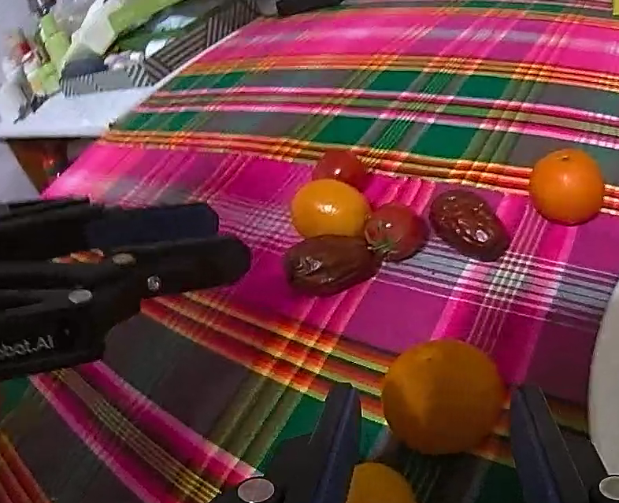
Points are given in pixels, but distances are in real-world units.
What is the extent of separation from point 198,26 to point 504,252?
563 millimetres

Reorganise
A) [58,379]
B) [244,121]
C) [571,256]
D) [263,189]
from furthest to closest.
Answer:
[244,121], [263,189], [58,379], [571,256]

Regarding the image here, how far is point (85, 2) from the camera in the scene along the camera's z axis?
80.1cm

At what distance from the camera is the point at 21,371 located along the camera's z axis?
11.1cm

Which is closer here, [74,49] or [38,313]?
[38,313]

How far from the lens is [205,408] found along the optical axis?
0.662 feet

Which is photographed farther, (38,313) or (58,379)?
(58,379)

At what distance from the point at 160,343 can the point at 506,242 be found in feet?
0.578

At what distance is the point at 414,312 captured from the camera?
200mm

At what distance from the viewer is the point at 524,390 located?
0.335 ft

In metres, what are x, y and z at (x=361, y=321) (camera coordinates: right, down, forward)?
(0.022, 0.030, 0.206)

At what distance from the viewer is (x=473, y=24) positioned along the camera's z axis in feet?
1.374

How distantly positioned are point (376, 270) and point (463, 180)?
0.076 m

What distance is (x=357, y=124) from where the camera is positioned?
0.328 meters

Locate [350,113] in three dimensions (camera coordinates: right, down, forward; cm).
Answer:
(2.7, -10.0, 34.2)

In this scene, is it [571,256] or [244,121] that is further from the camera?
[244,121]

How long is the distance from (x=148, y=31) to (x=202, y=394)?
2.162ft

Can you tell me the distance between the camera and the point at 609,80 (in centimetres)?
28.5

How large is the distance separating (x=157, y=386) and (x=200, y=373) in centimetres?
2.4

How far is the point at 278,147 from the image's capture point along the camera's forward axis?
33.8 centimetres

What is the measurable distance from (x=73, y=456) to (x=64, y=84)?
2.382ft

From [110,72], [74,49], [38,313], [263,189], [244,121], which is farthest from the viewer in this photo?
[74,49]

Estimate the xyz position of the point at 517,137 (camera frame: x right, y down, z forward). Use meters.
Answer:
(0.121, -0.070, 0.265)
